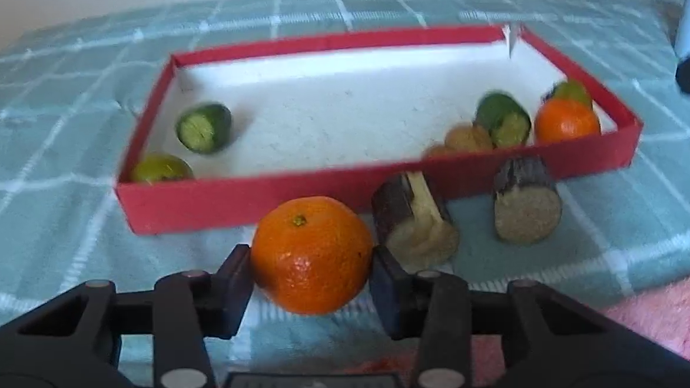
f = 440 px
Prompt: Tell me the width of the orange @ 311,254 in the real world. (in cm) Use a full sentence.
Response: The physical width of the orange @ 311,254 comes out to 4 cm.

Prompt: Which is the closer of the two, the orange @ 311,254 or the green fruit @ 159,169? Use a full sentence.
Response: When the orange @ 311,254 and the green fruit @ 159,169 are compared by distance to the camera, the closer is the orange.

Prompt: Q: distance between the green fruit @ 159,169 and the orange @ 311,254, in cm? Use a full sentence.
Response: A straight line from the green fruit @ 159,169 to the orange @ 311,254 would be 12 cm long.

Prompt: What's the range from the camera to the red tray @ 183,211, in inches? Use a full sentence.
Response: The estimated depth of the red tray @ 183,211 from the camera is 8 in.

